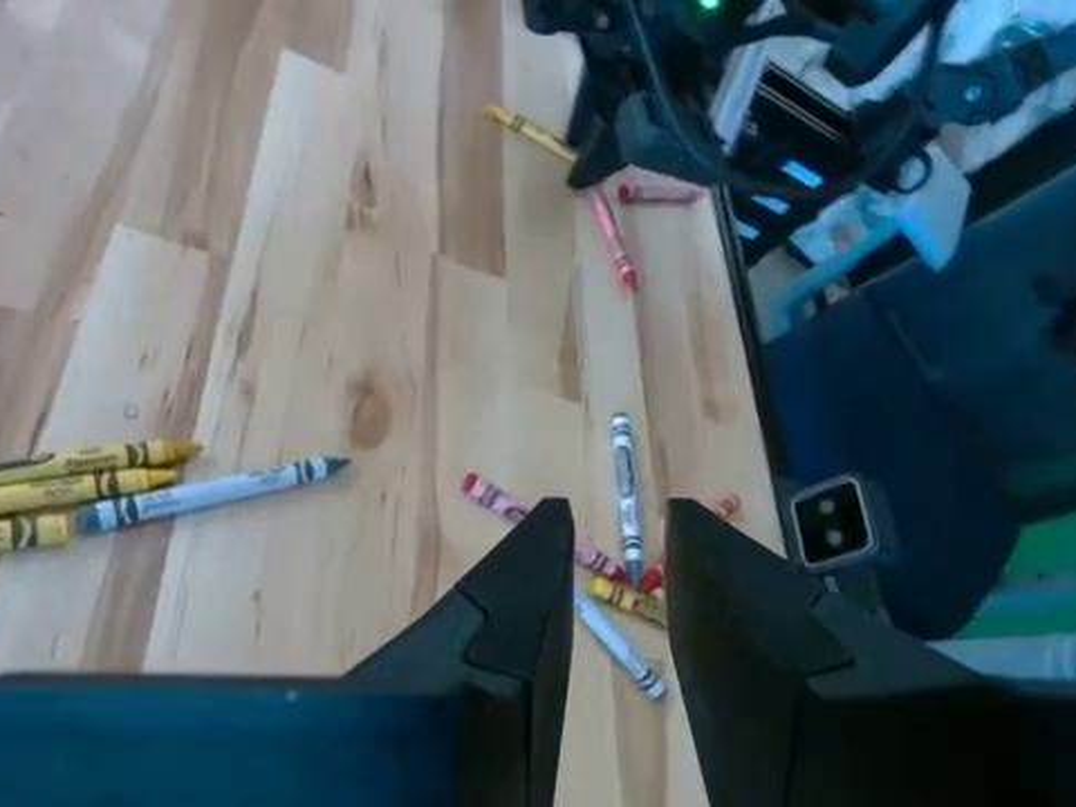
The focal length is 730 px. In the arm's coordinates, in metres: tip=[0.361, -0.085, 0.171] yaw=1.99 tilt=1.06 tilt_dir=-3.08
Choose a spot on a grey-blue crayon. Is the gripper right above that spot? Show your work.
Grey-blue crayon: at (128, 512)
Spot straight below the gripper: (296, 736)
Offset right in the image ≈ -0.070 m
Offset up in the image ≈ 0.060 m
Image right, in the arm's axes = (cos(yaw), sin(yaw)) = (cos(1.99), sin(1.99)) = (-0.407, 0.913)
Image up, in the arm's axes = (-sin(yaw), cos(yaw)) = (-0.913, -0.407)
Move = offset right * image right + offset up * image up = -0.070 * (-0.407, 0.913) + 0.060 * (-0.913, -0.407) = (-0.026, -0.088) m
Target = tip + move = (0.361, -0.085) + (-0.026, -0.088) = (0.335, -0.173) m
Distance to move = sqrt((-0.026)^2 + (-0.088)^2) = 0.092 m
Lined up (within 0.02 m)? 0.092 >= 0.02, so no
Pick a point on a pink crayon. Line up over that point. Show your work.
Pink crayon: at (487, 494)
Spot straight below the gripper: (296, 736)
Offset right in the image ≈ 0.061 m
Offset up in the image ≈ 0.105 m
Image right, in the arm's axes = (cos(yaw), sin(yaw)) = (cos(1.99), sin(1.99)) = (-0.407, 0.913)
Image up, in the arm's axes = (-sin(yaw), cos(yaw)) = (-0.913, -0.407)
Move = offset right * image right + offset up * image up = 0.061 * (-0.407, 0.913) + 0.105 * (-0.913, -0.407) = (-0.121, 0.013) m
Target = tip + move = (0.361, -0.085) + (-0.121, 0.013) = (0.240, -0.072) m
Distance to move = sqrt((-0.121)^2 + 0.013^2) = 0.122 m
Lined up before the move (within 0.02 m)? 0.122 >= 0.02, so no
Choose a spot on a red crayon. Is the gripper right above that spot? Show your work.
Red crayon: at (606, 220)
Spot straight below the gripper: (296, 736)
Offset right in the image ≈ 0.126 m
Offset up in the image ≈ 0.314 m
Image right, in the arm's axes = (cos(yaw), sin(yaw)) = (cos(1.99), sin(1.99)) = (-0.407, 0.913)
Image up, in the arm's axes = (-sin(yaw), cos(yaw)) = (-0.913, -0.407)
Move = offset right * image right + offset up * image up = 0.126 * (-0.407, 0.913) + 0.314 * (-0.913, -0.407) = (-0.338, -0.013) m
Target = tip + move = (0.361, -0.085) + (-0.338, -0.013) = (0.023, -0.098) m
Distance to move = sqrt((-0.338)^2 + (-0.013)^2) = 0.338 m
Lined up (within 0.02 m)? 0.338 >= 0.02, so no
